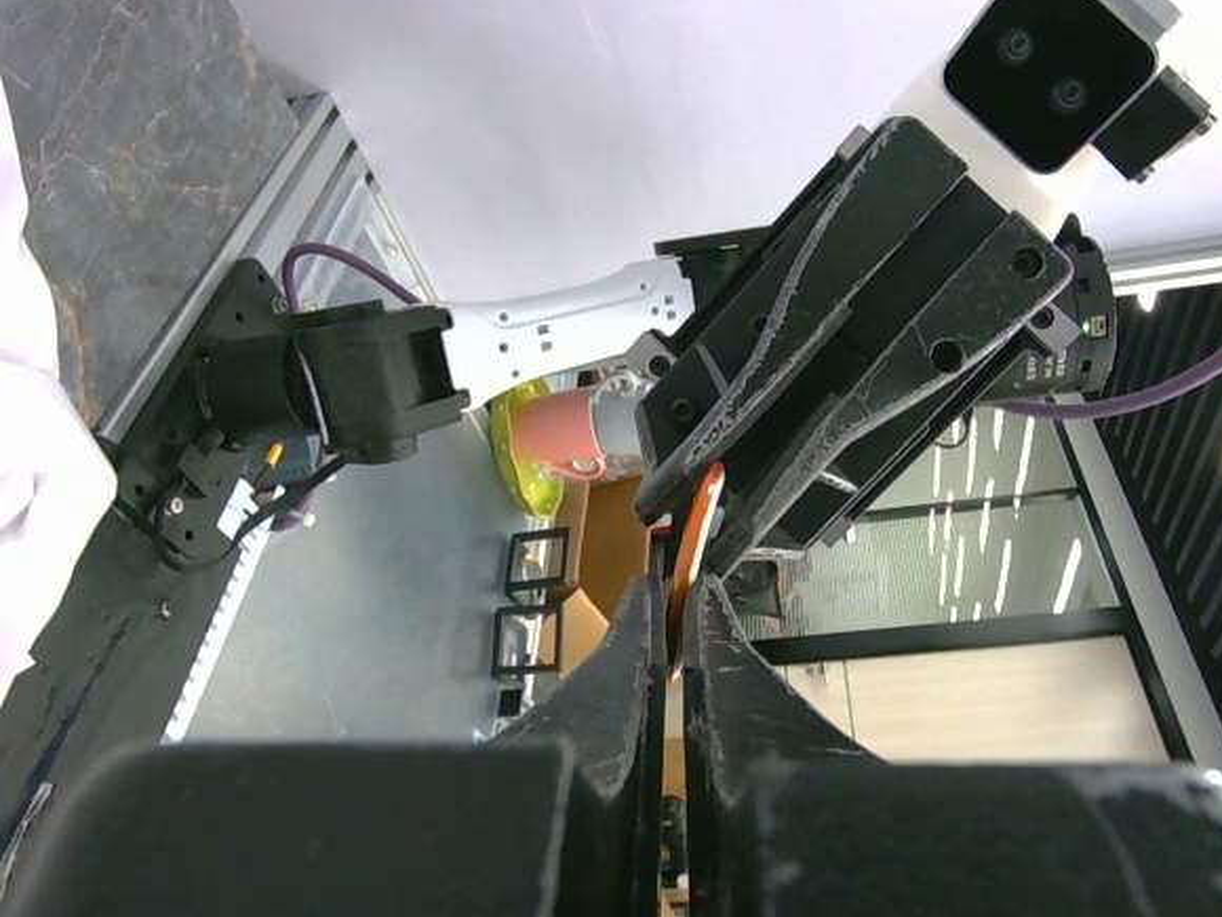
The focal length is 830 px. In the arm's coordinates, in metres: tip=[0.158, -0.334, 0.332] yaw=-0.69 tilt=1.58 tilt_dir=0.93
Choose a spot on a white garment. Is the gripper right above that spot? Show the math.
White garment: pixel (57, 483)
Where the gripper would land: left of the picture
Offset right in the picture ≈ 0.085 m
Offset up in the picture ≈ 0.157 m
Picture right, in the arm's axes = (cos(yaw), sin(yaw)) = (cos(-0.69), sin(-0.69)) = (0.771, -0.637)
Picture up, in the arm's axes = (-sin(yaw), cos(yaw)) = (0.637, 0.771)
Move = offset right × picture right + offset up × picture up = 0.085 × (0.771, -0.637) + 0.157 × (0.637, 0.771) = (0.166, 0.067) m
Goal = tip + move = (0.158, -0.334) + (0.166, 0.067) = (0.324, -0.267) m
Length of the move = √(0.166² + 0.067²) = 0.179 m
Lined up (within 0.02 m)? 0.179 ≥ 0.02, so no
